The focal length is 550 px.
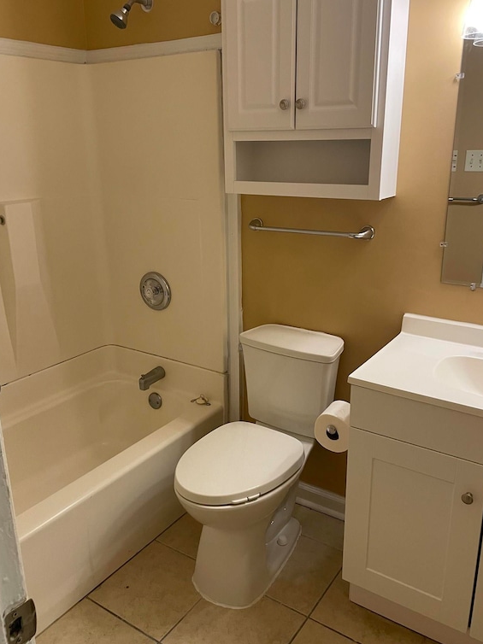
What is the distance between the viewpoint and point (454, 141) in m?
1.66

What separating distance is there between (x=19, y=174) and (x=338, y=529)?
1.88 meters

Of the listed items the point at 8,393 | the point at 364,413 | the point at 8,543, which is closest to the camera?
the point at 8,543

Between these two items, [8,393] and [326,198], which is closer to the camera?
[326,198]

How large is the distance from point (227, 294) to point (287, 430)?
594 millimetres

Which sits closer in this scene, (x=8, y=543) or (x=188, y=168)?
(x=8, y=543)

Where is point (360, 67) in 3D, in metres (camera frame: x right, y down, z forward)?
(0.34, -0.73, 1.56)

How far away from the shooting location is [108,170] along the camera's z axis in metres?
2.42

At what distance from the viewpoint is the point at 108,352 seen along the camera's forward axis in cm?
267

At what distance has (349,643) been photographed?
1706 millimetres

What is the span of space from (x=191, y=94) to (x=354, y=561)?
1.73 meters

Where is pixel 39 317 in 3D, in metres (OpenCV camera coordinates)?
(-0.85, -0.02, 2.33)

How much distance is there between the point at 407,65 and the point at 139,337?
5.19 feet

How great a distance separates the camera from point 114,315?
2638 mm

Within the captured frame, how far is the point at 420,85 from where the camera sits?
1.67 metres

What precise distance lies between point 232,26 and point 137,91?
61 centimetres

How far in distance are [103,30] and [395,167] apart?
138cm

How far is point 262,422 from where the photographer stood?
7.11ft

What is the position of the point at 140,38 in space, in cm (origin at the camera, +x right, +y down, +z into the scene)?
(-40, -112, 216)

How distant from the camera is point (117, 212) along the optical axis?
8.04ft

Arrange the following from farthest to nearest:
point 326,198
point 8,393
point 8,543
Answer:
point 8,393, point 326,198, point 8,543

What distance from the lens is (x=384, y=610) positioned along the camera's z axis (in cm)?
179

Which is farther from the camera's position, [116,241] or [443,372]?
[116,241]
